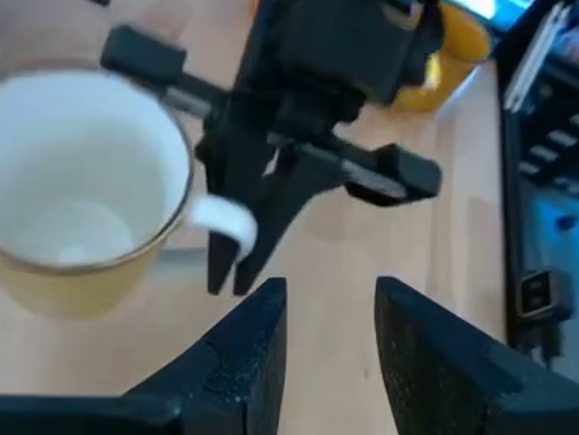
sideways move to the handle: 41 mm to the left
tool tip to the handle along axis: 109 mm
